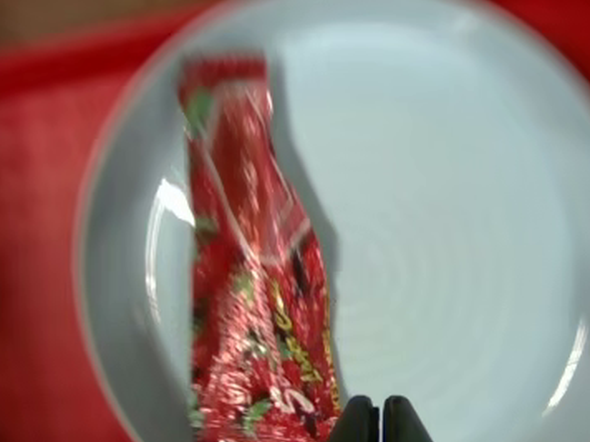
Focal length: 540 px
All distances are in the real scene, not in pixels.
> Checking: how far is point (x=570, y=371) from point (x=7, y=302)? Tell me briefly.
Approximately 21.9 centimetres.
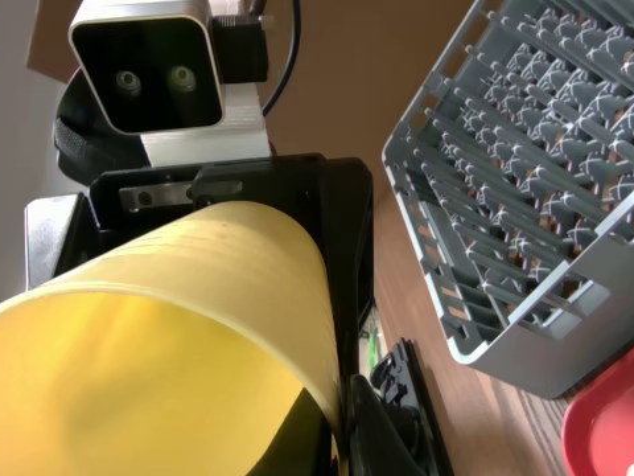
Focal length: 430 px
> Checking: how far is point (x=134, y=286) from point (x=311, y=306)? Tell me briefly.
Approximately 4.0 centimetres.
